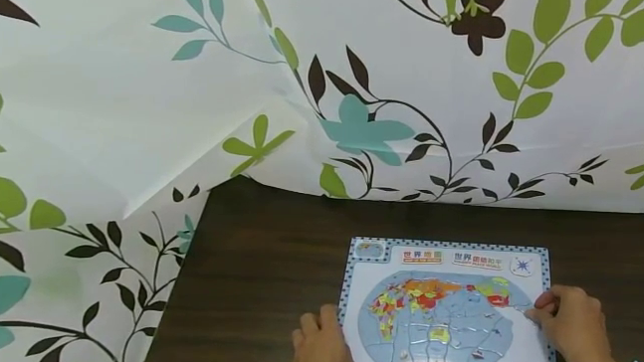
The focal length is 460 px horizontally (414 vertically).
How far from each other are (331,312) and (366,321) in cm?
6.3

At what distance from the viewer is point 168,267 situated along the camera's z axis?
713 mm

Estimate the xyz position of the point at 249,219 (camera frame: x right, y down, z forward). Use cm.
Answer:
(-11.2, 7.1, 78.0)

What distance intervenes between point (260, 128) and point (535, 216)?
1.443 feet

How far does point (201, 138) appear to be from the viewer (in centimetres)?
54.0

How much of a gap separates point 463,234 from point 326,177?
9.05 inches

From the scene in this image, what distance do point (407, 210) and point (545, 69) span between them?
411 mm

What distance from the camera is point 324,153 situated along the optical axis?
664 millimetres

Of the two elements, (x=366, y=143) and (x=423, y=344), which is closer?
(x=366, y=143)

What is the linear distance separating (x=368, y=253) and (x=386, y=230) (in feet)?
0.183

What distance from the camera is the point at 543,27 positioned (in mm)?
325

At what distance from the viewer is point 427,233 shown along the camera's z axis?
0.691 m

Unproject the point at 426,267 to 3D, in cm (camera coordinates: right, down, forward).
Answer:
(15.0, 14.1, 65.0)

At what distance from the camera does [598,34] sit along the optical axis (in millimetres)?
323

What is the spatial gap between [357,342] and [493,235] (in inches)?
10.62

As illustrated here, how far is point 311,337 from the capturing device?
56.0 centimetres

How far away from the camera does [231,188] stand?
825mm

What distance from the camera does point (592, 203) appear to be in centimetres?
60.4

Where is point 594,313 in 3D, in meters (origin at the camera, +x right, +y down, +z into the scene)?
(0.317, 0.173, 0.473)
